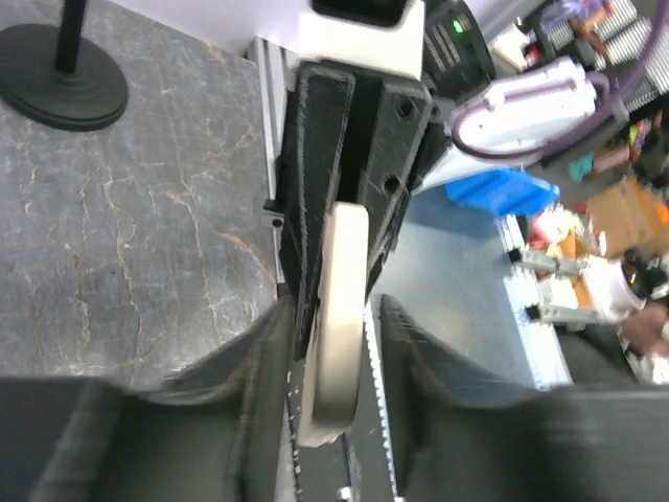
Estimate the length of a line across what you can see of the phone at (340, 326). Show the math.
Real span ≈ 1.4 cm
Endpoints: (316, 323), (362, 329)
Apparent span = √((362 - 316)² + (329 - 323)²) = 46 px
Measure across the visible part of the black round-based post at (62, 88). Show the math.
Real span ≈ 11.2 cm
Endpoints: (32, 23), (82, 130)
Apparent span = √((82 - 32)² + (130 - 23)²) = 118 px
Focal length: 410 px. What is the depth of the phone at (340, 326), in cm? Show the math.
Depth = focal length · real span / apparent span = 410 · 1.4 / 46 = 12.5 cm
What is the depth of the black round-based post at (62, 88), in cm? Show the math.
Depth = focal length · real span / apparent span = 410 · 11.2 / 118 = 38.9 cm
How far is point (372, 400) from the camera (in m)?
0.46
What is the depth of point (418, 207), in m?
0.67
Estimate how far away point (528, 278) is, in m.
0.80
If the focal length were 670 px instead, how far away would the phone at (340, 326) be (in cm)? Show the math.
Depth = focal length · real span / apparent span = 670 · 1.4 / 46 = 20.4 cm
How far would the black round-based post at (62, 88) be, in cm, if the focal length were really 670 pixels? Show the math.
Depth = focal length · real span / apparent span = 670 · 11.2 / 118 = 63.6 cm
